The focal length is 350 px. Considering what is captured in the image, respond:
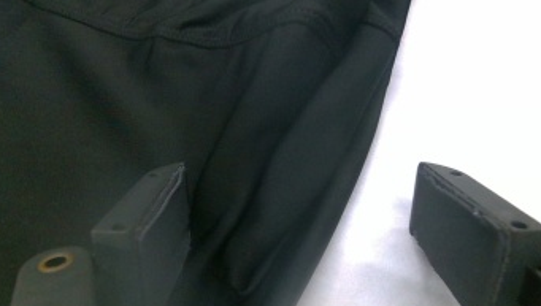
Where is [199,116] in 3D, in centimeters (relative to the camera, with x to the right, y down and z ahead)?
(-3.0, -1.5, 14.5)

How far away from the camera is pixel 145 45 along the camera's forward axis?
0.559 feet

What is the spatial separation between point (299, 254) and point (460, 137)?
3.43 inches

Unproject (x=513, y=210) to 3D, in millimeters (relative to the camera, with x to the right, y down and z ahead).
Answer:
(51, 12, 71)

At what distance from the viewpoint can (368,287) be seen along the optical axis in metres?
0.115

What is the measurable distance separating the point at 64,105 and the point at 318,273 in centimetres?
13.6

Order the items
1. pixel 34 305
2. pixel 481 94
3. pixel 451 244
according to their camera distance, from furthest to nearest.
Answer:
1. pixel 481 94
2. pixel 451 244
3. pixel 34 305

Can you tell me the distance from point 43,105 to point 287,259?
138 millimetres

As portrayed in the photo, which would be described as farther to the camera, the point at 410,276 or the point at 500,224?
the point at 410,276

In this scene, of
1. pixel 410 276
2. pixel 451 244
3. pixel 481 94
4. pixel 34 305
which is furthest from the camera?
pixel 481 94

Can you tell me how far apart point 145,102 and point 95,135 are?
0.025m

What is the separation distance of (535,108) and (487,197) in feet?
0.291

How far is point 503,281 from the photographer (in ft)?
0.219

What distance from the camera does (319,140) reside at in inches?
4.30

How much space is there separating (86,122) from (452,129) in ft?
0.509

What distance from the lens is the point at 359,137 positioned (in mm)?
117

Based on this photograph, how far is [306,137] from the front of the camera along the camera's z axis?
110mm

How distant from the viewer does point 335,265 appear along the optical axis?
111 mm

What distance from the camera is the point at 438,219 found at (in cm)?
8.5

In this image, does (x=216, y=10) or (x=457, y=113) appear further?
(x=216, y=10)

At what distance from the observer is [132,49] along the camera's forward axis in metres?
0.170

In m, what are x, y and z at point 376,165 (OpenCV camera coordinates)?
(0.037, 0.005, 0.122)

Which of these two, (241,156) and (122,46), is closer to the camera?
(241,156)
